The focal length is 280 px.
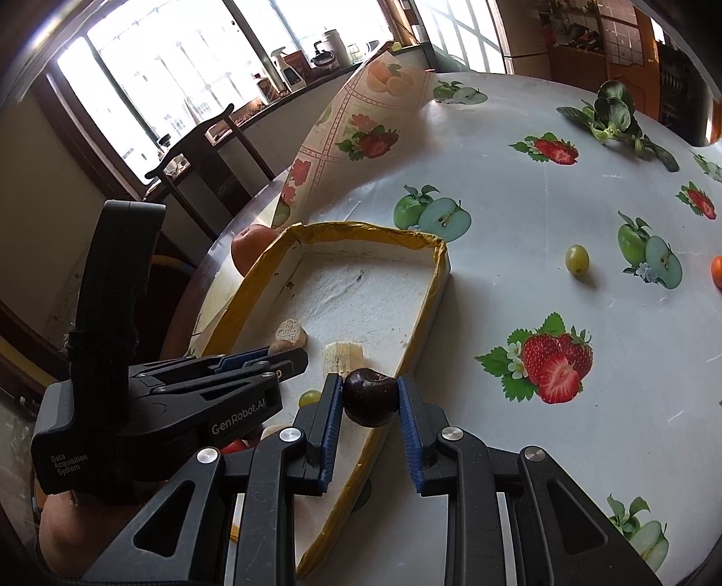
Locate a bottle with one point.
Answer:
(283, 68)

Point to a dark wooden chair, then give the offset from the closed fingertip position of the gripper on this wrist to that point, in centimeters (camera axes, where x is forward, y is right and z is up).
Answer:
(198, 148), offset (68.7, -67.7, 68.1)

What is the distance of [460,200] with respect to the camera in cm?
27.4

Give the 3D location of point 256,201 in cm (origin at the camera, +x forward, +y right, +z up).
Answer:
(59.8, -26.9, 26.3)

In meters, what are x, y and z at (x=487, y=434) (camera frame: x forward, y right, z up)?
(0.165, 0.082, -0.085)

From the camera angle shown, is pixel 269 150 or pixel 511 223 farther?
pixel 269 150

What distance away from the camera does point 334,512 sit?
0.448ft

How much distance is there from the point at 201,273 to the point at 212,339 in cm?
34.8

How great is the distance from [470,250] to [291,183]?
0.876 ft

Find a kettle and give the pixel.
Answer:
(323, 59)

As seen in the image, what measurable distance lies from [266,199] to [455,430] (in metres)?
0.637

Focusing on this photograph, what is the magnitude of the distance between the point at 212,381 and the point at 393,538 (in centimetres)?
15.6

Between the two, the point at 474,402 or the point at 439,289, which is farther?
the point at 439,289

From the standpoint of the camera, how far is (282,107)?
0.950 meters

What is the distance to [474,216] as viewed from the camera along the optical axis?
26.1cm

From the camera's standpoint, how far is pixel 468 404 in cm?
18.2

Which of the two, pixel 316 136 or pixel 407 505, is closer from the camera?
pixel 407 505

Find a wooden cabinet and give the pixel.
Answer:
(632, 41)

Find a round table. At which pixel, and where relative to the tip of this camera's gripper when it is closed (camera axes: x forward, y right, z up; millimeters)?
(518, 288), offset (84, 128, 55)

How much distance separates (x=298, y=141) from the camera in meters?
1.101

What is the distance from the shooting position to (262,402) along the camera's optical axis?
4.07 inches

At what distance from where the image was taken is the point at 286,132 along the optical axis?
1.041m

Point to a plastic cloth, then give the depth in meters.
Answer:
[585,234], 0.202 meters
